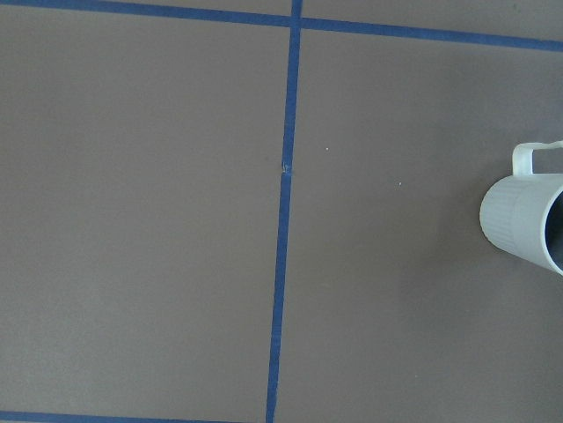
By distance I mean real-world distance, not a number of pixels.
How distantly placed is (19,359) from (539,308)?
51.7 cm

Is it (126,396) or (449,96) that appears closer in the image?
(449,96)

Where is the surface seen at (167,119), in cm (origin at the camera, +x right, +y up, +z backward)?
(-10.5, 8.7, -37.7)

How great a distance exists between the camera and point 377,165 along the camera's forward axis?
0.387 meters

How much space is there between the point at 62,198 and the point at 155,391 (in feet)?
0.682

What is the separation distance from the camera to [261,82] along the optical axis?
1.231 ft

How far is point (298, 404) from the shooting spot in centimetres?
41.2

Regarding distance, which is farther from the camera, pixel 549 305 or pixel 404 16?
pixel 549 305

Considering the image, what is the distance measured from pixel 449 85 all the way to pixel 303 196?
0.171 meters

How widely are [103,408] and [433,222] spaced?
0.374 metres

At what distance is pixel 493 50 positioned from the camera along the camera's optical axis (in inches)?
14.86

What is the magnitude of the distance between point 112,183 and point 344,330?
263 millimetres

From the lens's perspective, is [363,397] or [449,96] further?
[363,397]

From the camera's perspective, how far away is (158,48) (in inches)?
14.54

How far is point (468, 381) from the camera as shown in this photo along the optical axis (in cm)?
41.4

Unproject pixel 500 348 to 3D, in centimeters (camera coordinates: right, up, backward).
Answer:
(22.1, -13.6, -41.1)

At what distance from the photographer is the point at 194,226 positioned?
389 mm

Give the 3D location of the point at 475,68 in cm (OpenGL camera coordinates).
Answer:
(17.9, 13.5, -37.9)

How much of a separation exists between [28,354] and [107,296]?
0.099 metres

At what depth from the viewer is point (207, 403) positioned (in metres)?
0.409

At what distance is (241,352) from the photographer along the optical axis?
1.326ft
